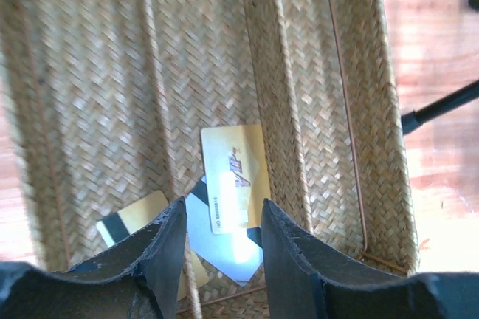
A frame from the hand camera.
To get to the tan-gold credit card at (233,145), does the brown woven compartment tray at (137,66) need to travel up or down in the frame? down
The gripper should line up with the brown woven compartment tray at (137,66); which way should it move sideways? left
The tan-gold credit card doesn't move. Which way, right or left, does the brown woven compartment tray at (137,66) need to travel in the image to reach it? right
